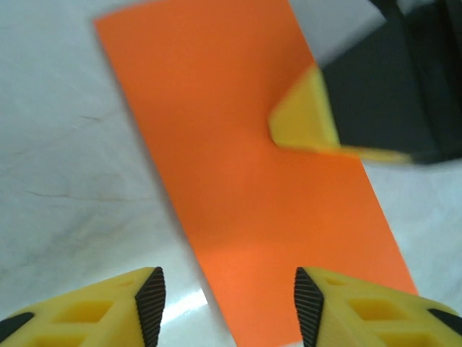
Query: How far in the gripper's pointing direction does the orange sheet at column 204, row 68 lie beyond the fingertips (cm)? Answer in JSON.
Result: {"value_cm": 9.6}
Query: Tell me the horizontal and vertical moves to align the end effector with the orange sheet. (Unit: cm) Answer in JSON. Use signs: + is right and up.
Result: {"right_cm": -1.3, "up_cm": 5.7}
